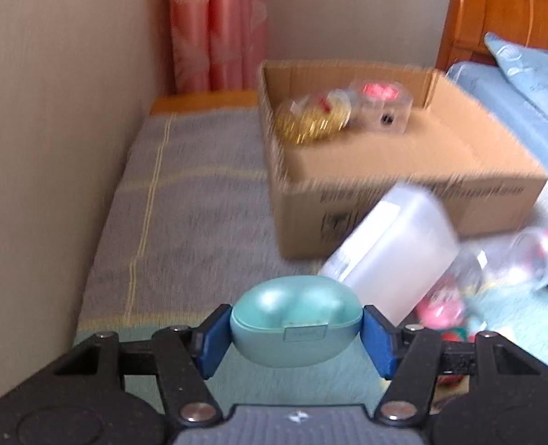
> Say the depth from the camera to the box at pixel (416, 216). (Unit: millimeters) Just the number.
186
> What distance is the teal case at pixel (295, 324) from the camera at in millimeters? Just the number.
123
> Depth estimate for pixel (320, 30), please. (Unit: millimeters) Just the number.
1119
